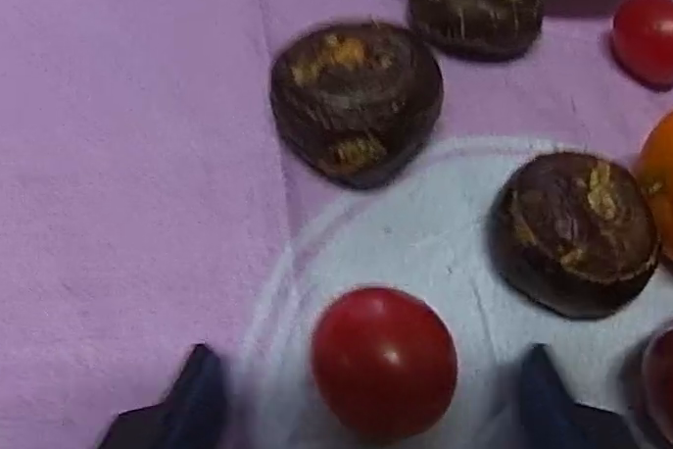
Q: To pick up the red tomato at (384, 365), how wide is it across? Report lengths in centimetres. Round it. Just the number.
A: 3
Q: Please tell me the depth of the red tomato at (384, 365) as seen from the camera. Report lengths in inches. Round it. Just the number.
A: 4
